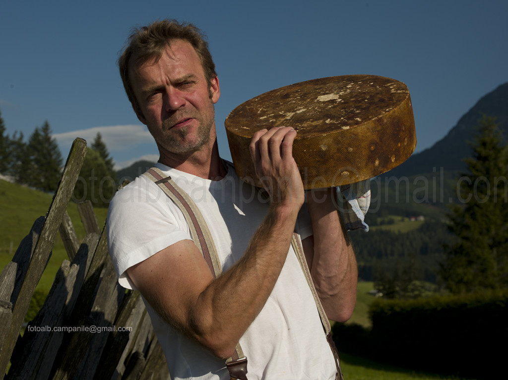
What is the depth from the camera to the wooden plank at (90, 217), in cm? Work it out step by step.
Edge pixels: (85, 200), (97, 234)
Real size across the line of sight: about 33.3 cm
Size in the image = sqrt((97 - 85)^2 + (234 - 200)^2) = 36 px
Focal length: about 410 px
Depth = focal length * real size / size in the image = 410 * 33.3 / 36 = 379.2 cm
